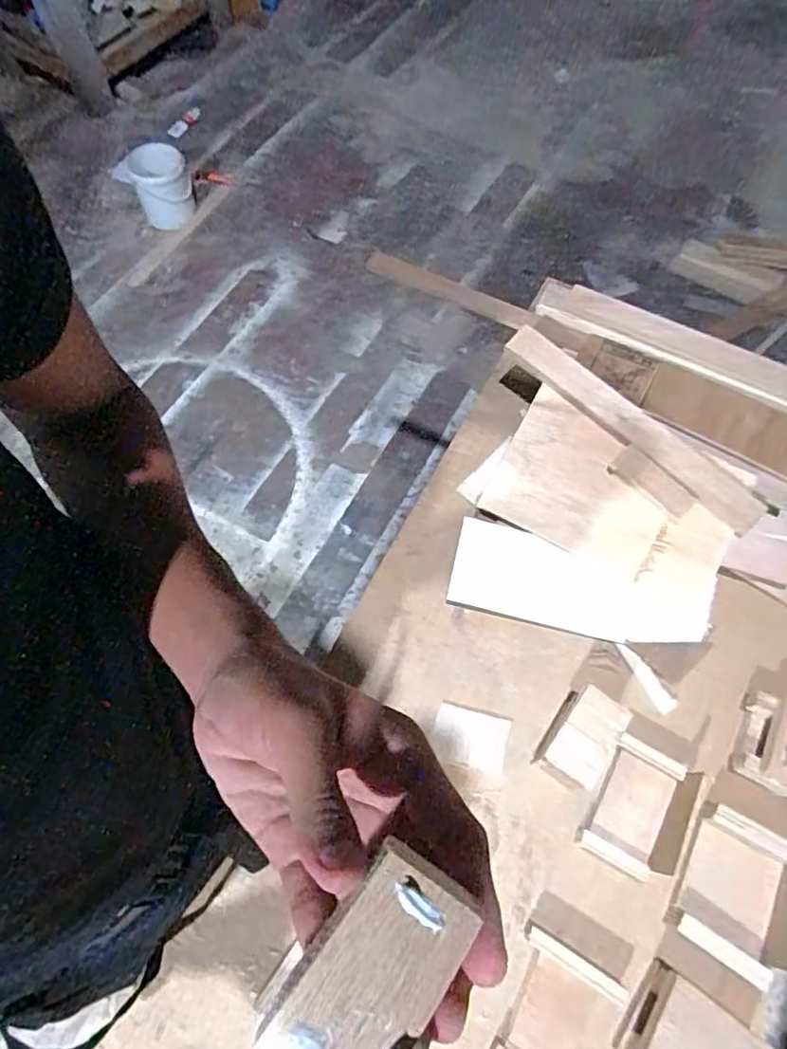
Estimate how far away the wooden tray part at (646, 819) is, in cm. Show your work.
Opposite edges: (666, 767), (624, 872)
Real span ≈ 11.2 cm
Span in the image = √((666 − 624)² + (872 − 767)²) = 113 px
Focal length ≈ 610 px
Distance from the camera = focal length × real span / span in the image = 610 × 11.2 / 113 = 60.5 cm
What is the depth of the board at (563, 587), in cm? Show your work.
Opposite edges: (454, 558), (709, 620)
Real span ≈ 30.5 cm
Span in the image = √((709 − 454)² + (620 − 558)²) = 262 px
Distance from the camera = focal length × real span / span in the image = 610 × 30.5 / 262 = 71.0 cm
